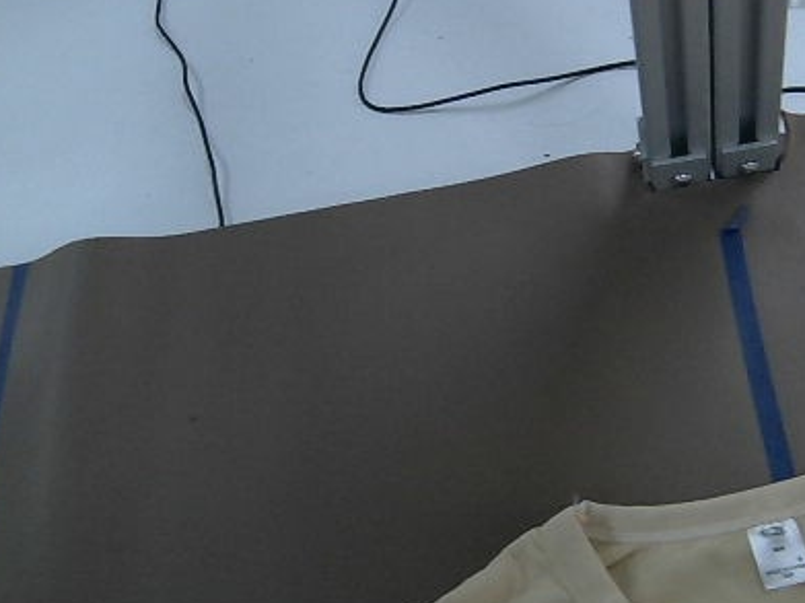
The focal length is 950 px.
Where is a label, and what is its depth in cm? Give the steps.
Position in the image: (781, 550)
Opposite edges: (772, 523), (791, 584)
Apparent span = √((791 - 772)² + (584 - 523)²) = 64 px
Physical span ≈ 2.5 cm
Distance = focal length · physical span / apparent span = 950 · 2.5 / 64 = 37.1 cm
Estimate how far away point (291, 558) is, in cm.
43.5
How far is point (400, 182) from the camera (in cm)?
66.5
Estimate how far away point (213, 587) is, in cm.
43.7
